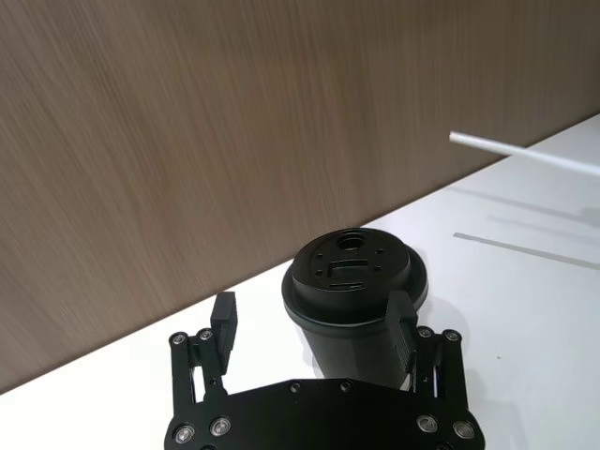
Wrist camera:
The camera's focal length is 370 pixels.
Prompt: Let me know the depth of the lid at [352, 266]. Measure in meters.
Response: 0.214 m.

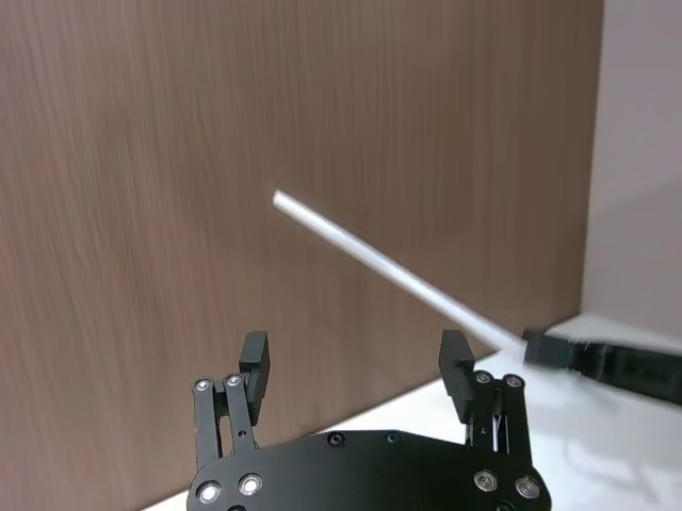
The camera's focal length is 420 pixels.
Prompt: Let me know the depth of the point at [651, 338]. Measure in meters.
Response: 0.619 m.

